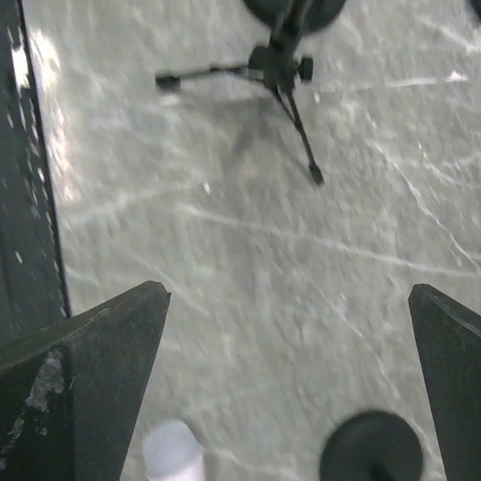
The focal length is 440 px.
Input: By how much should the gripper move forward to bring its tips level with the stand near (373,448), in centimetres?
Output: 3.6 cm
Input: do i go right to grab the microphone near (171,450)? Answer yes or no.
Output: no
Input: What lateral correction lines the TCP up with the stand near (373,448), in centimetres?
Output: right: 7.6 cm
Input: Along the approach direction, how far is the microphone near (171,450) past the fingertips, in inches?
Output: 0.7 in
